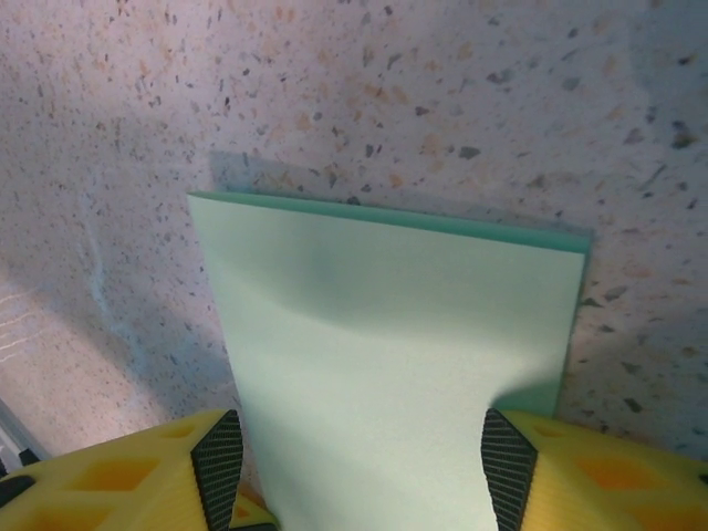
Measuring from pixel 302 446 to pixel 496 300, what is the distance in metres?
0.090

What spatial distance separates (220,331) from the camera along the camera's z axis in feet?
0.488

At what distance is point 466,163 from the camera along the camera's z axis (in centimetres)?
7.8

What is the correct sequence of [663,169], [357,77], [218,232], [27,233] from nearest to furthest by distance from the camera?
[663,169] → [357,77] → [218,232] → [27,233]

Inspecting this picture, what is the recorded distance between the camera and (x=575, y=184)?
0.224 feet

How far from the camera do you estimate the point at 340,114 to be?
9.0 cm

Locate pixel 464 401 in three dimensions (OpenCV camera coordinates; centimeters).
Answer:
(2.4, 2.9, 9.5)

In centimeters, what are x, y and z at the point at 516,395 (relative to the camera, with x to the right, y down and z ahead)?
(3.2, 2.5, 8.7)

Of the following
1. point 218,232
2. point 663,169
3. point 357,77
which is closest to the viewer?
point 663,169

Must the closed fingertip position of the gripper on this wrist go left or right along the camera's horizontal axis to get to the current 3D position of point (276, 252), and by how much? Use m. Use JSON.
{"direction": "left", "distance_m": 0.022}

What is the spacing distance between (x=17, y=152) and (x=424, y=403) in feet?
0.733

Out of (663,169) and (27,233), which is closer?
(663,169)

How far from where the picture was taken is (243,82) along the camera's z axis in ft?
0.337

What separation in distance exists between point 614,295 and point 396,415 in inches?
2.34

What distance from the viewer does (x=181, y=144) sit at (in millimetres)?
126

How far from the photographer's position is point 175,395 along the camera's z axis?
0.629 ft

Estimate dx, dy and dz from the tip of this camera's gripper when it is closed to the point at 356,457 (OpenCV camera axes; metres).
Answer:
(-0.001, 0.020, 0.032)

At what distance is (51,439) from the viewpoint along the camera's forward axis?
39.8 centimetres

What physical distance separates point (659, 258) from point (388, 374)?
0.202 ft

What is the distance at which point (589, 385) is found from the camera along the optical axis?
78 millimetres

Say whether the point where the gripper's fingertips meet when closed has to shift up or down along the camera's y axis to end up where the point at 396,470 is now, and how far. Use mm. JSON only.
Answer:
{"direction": "down", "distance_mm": 20}

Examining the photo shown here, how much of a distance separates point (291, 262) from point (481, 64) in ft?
0.209

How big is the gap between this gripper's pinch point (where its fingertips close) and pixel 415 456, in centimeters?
2.5

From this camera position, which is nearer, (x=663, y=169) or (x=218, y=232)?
(x=663, y=169)

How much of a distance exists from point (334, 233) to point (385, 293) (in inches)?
0.71

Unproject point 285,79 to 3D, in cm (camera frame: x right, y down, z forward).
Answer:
(-1.5, -4.2, 9.5)

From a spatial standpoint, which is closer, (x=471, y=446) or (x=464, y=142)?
(x=464, y=142)
